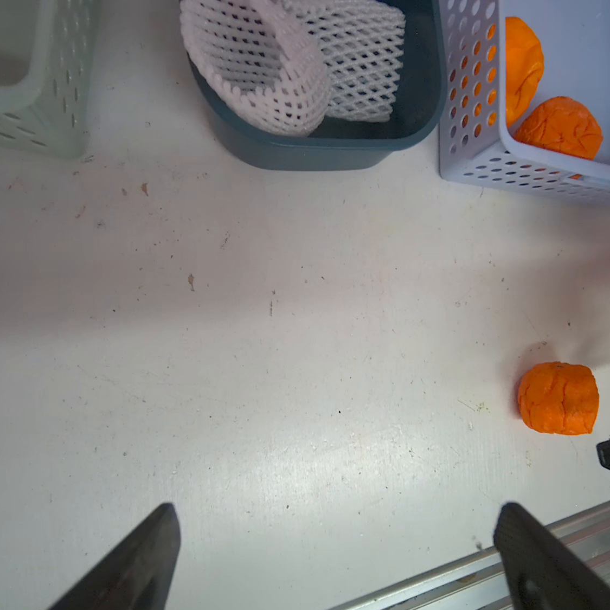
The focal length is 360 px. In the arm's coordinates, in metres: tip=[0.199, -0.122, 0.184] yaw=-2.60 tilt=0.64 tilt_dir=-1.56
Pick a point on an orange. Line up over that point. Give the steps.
Orange: pixel (558, 396)
Going straight down, the gripper lands at: (250, 415)
Error right in the picture ≈ 0.240 m
Error up in the picture ≈ 0.007 m
Picture right, in the arm's axes = (cos(yaw), sin(yaw)) = (cos(-2.60), sin(-2.60)) = (-0.857, -0.516)
Picture up, in the arm's axes = (-sin(yaw), cos(yaw)) = (0.516, -0.857)
Move = error right × picture right + error up × picture up = 0.240 × (-0.857, -0.516) + 0.007 × (0.516, -0.857) = (-0.202, -0.130) m
New position = tip + move = (0.199, -0.122) + (-0.202, -0.130) = (-0.003, -0.252) m
Distance to move = √((-0.202)² + (-0.130)²) = 0.240 m
Already lined up (within 0.02 m)? 0.240 ≥ 0.02, so no
